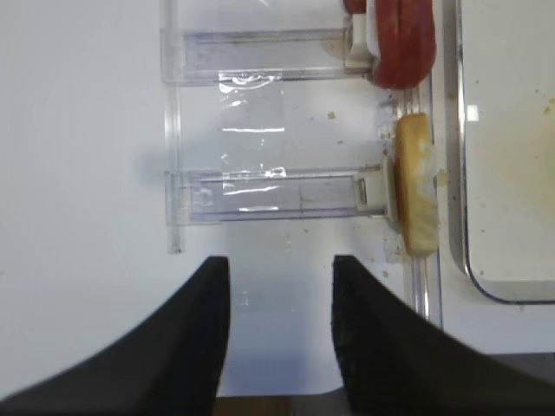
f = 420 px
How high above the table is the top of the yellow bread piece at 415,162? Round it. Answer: It reaches 9 cm.
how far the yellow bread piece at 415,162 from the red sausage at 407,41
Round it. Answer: They're about 8 cm apart.
